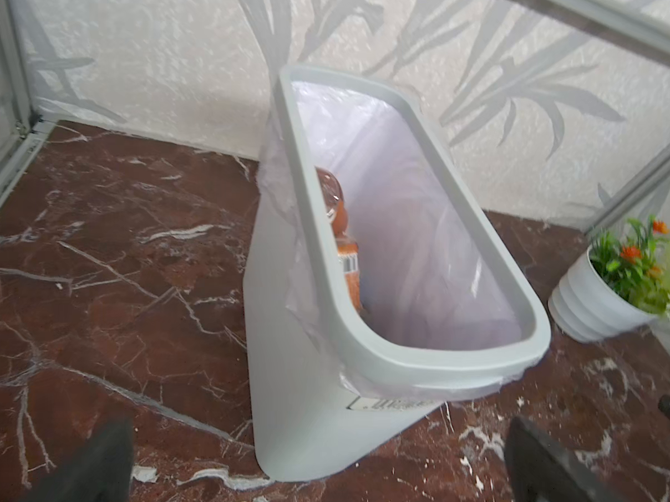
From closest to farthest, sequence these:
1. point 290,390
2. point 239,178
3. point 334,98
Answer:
point 290,390, point 334,98, point 239,178

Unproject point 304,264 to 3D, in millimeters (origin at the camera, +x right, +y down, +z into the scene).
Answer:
(-19, 7, 229)

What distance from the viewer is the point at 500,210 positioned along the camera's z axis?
887 mm

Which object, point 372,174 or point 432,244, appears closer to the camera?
point 432,244

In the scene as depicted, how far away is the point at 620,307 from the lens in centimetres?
58.0

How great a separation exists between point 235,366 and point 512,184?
2.274ft

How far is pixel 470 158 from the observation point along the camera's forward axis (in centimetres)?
76.8

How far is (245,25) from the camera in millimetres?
534

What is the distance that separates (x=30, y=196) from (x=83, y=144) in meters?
0.120

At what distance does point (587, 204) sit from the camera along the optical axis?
2.968 feet

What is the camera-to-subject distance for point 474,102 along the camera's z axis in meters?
0.677

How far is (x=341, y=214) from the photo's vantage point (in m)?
0.329

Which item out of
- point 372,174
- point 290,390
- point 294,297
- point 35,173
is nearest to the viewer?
point 294,297

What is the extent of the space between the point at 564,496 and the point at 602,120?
2.823ft

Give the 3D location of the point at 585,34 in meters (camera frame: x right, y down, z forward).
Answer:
(0.407, -0.332, 0.608)

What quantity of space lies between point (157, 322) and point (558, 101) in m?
0.754

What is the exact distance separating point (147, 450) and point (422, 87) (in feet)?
2.045

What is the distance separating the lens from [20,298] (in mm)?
391

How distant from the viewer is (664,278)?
572 mm

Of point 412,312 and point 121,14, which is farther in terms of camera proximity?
point 121,14

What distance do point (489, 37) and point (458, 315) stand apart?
507 millimetres

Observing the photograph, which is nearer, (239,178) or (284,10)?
(284,10)

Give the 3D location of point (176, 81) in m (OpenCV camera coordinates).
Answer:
(-0.260, -0.259, 0.581)
